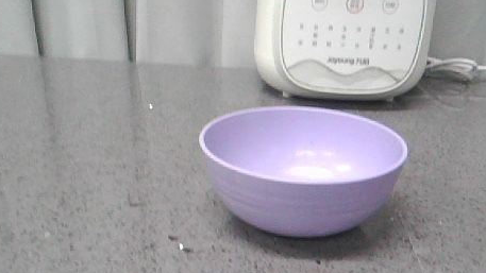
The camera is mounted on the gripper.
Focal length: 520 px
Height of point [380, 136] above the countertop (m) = 0.053
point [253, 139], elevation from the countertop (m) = 0.040
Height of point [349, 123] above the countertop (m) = 0.053
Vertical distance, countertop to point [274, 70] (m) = 0.037
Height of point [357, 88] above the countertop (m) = 0.026
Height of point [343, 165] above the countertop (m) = 0.027
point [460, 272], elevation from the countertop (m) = 0.000
